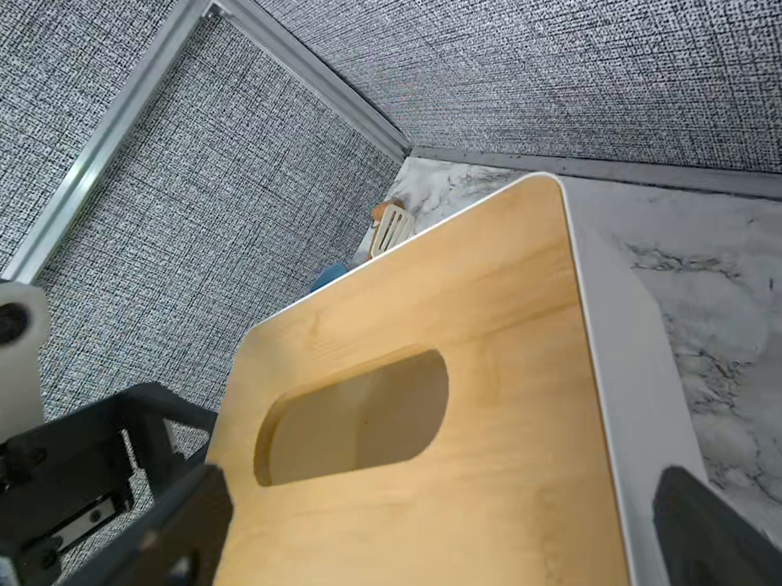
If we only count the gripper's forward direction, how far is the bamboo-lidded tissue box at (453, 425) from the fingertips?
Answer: 3.1 centimetres.
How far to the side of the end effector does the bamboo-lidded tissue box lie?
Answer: Right 0.2 centimetres.
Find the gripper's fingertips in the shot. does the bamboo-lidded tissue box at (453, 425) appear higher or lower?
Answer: Higher.
